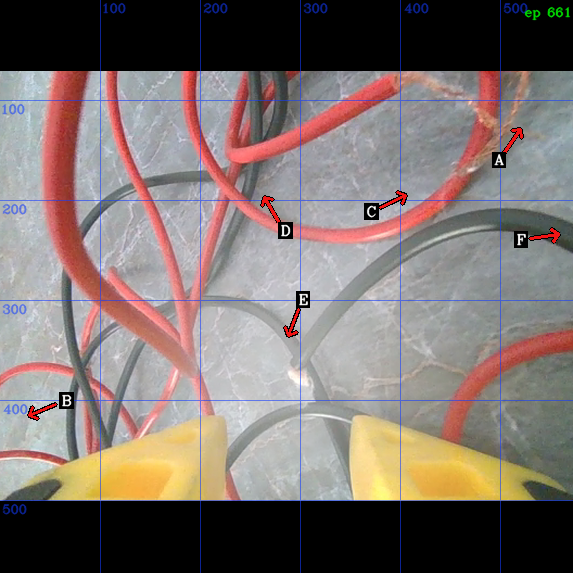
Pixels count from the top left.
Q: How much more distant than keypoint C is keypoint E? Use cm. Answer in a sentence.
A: Compared with keypoint C, keypoint E is farther from the lens by 2.2cm.
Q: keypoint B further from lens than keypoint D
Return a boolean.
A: true
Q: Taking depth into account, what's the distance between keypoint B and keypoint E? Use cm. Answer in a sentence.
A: Measured in 3D, the distance from keypoint B to keypoint E is 21.6cm.
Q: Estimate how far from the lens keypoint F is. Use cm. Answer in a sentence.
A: The distance from the camera to keypoint F is 6.8cm.
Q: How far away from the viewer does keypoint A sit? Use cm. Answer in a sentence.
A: In camera coordinates, keypoint A has a depth of 7.2cm.
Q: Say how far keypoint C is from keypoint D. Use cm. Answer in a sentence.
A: distance from keypoint C to keypoint D is roughly 4.0cm
